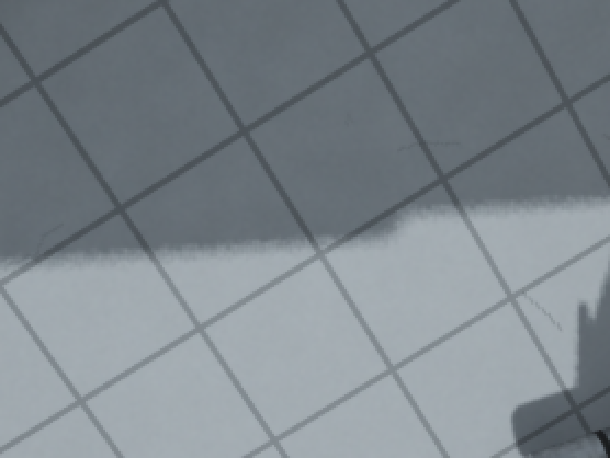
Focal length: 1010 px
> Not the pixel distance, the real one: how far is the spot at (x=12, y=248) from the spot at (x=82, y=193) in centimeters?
I get 1.0 centimeters.
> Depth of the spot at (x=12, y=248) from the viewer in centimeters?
I'd say 11.7 centimeters.
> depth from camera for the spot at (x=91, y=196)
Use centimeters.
I'd say 11.7 centimeters.
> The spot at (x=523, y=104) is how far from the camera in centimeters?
11.9 centimeters.
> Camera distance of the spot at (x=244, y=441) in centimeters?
Looks like 12.3 centimeters.
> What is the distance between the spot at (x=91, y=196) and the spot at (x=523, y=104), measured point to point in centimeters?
5.1 centimeters or so.
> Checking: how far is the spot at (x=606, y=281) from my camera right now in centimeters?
About 12.2 centimeters.
